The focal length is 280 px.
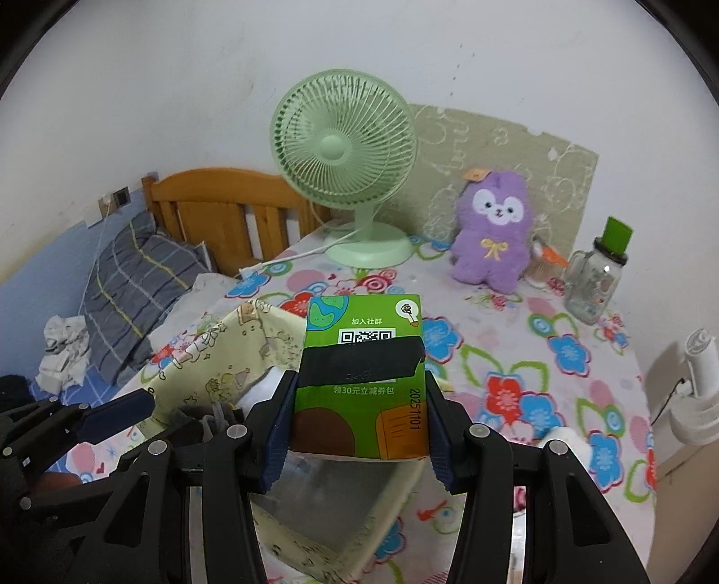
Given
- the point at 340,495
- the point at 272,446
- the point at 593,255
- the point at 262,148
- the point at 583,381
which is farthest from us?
the point at 262,148

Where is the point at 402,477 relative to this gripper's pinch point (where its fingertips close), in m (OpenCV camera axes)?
(0.024, 0.059, 0.003)

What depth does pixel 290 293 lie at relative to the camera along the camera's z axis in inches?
16.57

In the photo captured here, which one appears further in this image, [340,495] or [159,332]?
[159,332]

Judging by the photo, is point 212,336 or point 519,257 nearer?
point 212,336

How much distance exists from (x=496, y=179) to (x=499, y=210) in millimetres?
76

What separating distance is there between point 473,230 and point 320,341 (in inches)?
15.52

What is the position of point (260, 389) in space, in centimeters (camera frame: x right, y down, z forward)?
(-10.5, 8.8, 27.7)

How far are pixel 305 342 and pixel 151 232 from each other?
3.912 feet

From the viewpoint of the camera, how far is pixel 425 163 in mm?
489

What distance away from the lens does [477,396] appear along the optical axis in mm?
278

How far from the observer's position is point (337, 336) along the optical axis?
11.5 centimetres

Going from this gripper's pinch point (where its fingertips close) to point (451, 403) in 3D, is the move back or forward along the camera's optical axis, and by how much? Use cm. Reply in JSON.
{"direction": "back", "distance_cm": 3.8}

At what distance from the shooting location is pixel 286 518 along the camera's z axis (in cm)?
17.4

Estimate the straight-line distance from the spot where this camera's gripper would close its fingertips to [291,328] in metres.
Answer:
0.122

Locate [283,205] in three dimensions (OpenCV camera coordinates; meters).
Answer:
(-0.188, -0.261, 0.652)

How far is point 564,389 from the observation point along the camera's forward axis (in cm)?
27.3

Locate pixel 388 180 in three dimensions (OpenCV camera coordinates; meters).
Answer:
(0.042, -0.177, 0.354)

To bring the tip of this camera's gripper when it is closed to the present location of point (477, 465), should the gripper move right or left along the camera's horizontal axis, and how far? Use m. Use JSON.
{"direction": "right", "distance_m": 0.032}

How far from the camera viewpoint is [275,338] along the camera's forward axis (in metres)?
0.258

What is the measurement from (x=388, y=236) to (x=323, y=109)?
285 millimetres

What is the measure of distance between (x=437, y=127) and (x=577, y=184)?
0.296 m

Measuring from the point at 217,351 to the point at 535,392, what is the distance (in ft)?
1.156

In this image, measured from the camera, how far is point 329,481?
0.204 m

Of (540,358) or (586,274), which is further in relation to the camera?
(586,274)

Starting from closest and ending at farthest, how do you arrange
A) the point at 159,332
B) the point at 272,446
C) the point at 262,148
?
the point at 272,446 → the point at 159,332 → the point at 262,148

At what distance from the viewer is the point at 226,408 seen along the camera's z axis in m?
0.193
